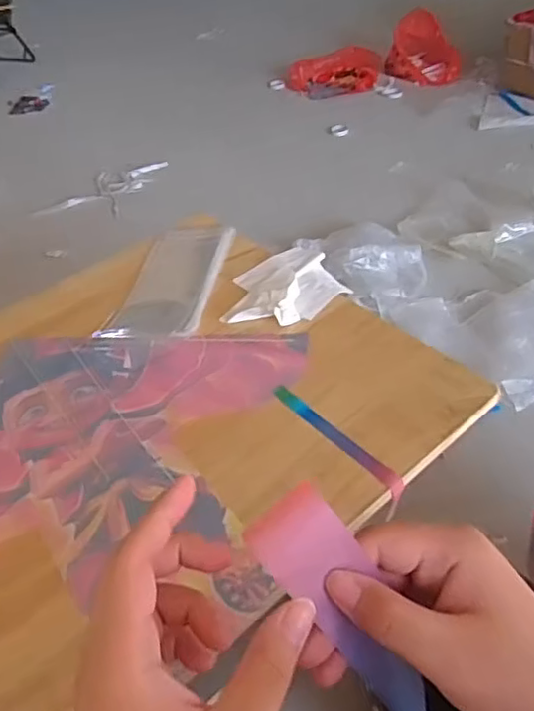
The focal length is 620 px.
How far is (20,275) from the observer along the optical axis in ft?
6.907

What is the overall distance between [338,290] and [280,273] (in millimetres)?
112

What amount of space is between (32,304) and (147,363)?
1.002ft

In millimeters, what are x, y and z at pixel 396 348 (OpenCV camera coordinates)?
(193, -11, 928)

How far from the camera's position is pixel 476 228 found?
6.391 feet

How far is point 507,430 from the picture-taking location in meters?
1.454

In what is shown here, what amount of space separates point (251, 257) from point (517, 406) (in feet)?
2.403

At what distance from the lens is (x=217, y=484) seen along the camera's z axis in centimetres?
83.9

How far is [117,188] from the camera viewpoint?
2.407 m

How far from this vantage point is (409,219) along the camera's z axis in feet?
6.417

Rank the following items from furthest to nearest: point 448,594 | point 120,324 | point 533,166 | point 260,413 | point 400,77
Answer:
1. point 400,77
2. point 533,166
3. point 120,324
4. point 260,413
5. point 448,594

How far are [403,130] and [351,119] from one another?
1.141 ft

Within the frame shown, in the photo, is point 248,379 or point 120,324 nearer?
point 248,379

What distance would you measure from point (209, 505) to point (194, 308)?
0.388 meters

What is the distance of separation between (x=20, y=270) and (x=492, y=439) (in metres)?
1.587

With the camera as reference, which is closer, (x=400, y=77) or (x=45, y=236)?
(x=45, y=236)

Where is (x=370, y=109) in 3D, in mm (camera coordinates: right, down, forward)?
(458, -1086, 2652)

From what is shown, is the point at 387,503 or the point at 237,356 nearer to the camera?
the point at 387,503

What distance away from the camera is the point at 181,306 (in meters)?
1.075

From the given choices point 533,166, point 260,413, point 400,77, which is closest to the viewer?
point 260,413

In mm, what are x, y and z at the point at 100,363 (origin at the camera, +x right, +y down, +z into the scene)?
(-263, 11, 1005)

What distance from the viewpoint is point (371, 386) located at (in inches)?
35.21

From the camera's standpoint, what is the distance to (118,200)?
235.5 cm
